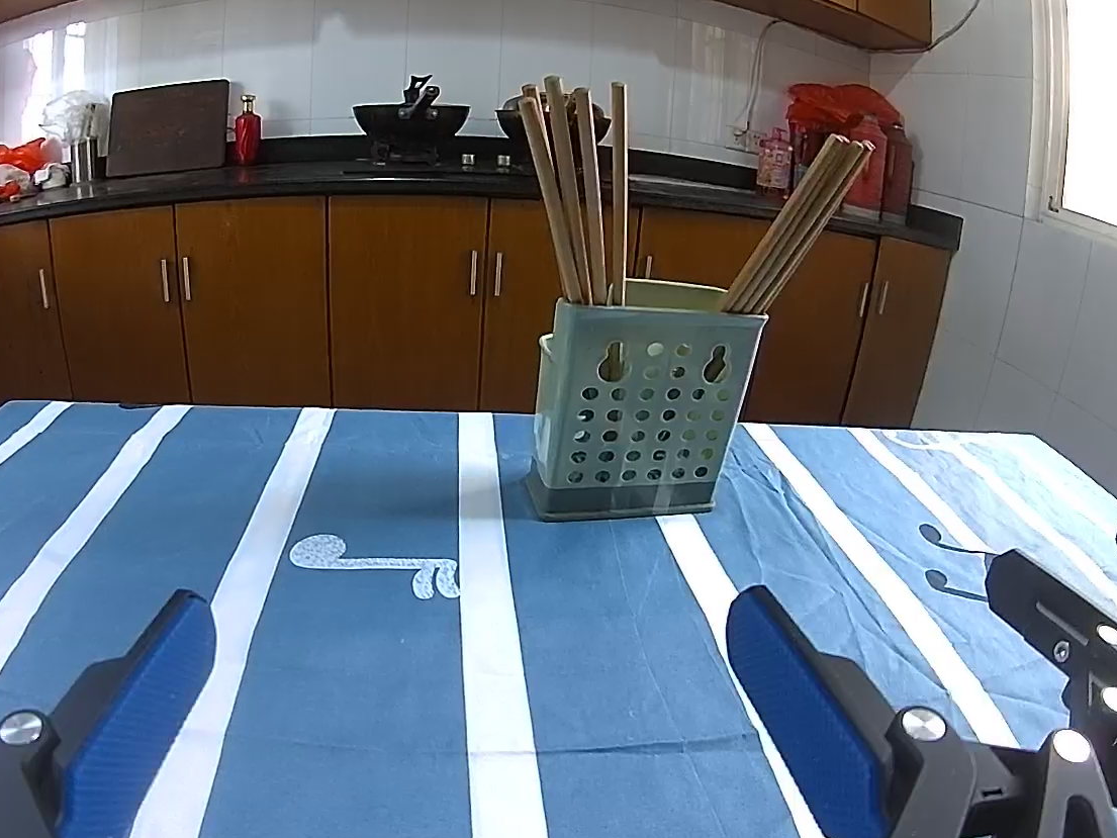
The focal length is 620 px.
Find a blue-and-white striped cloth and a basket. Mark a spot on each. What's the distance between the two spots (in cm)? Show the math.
Blue-and-white striped cloth: pixel (472, 799), depth ≈ 21.4 cm
Basket: pixel (640, 388), depth ≈ 35.9 cm
Difference across the image ≈ 19.6 cm
Depth difference = 35.9 - 21.4 = 14.5 cm
Total distance = sqrt(difference across the image^2 + depth difference^2) = sqrt(19.6^2 + 14.5^2) = 24.4 cm
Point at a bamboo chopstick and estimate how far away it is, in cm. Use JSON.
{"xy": [589, 136], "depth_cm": 25.2}
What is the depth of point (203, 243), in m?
1.351
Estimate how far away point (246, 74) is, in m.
1.662
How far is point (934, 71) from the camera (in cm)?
145.0
